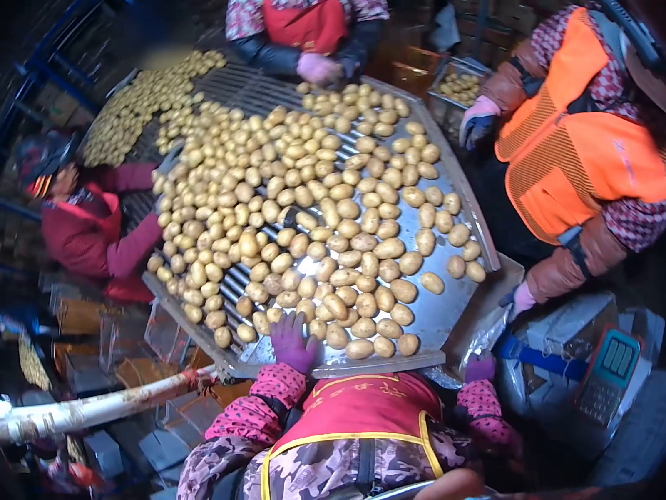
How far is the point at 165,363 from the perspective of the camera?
79.6 centimetres

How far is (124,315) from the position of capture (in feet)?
4.869

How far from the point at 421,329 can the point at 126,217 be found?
1064 mm

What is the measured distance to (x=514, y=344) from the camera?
2.800ft

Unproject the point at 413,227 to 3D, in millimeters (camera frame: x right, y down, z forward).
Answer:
(213, -60, 656)

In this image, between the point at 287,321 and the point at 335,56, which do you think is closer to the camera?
the point at 287,321

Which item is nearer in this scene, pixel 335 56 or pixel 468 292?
pixel 468 292

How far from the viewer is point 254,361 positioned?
64.0cm

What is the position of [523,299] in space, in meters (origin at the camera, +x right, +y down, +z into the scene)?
(0.506, 0.130, 0.532)

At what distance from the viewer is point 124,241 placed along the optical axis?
1.875 feet

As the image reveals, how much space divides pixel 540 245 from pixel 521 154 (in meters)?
0.298

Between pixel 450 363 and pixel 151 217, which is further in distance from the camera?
pixel 450 363

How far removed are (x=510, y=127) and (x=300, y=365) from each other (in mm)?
800

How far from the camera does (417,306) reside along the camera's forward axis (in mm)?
617

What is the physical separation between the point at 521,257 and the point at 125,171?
147.3cm

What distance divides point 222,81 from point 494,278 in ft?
4.339

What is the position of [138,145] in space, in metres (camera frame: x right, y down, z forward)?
(-0.884, -0.479, 0.846)

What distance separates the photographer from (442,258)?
0.623 meters

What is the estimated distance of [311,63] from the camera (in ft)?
1.993

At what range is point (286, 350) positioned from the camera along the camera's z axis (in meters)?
0.553

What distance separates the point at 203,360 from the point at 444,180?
1000 mm

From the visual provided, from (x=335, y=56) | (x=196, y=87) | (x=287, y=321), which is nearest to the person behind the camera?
(x=287, y=321)

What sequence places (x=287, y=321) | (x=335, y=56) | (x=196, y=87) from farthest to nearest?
(x=196, y=87) → (x=335, y=56) → (x=287, y=321)
